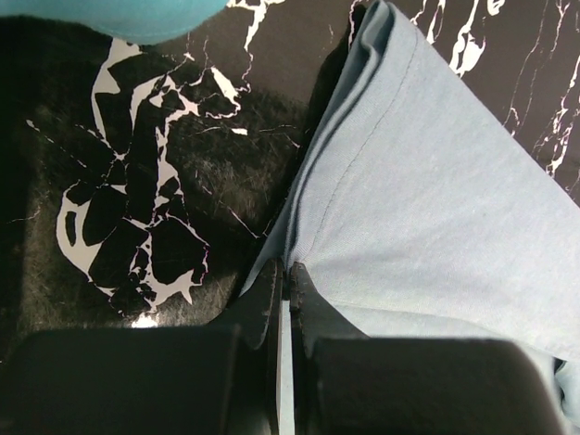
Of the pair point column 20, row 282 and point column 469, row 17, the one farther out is point column 469, row 17.
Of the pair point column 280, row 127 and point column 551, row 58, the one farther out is point column 551, row 58.
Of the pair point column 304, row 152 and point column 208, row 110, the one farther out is point column 304, row 152.
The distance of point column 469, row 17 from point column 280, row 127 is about 0.12 m.
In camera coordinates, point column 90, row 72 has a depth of 0.10 m.
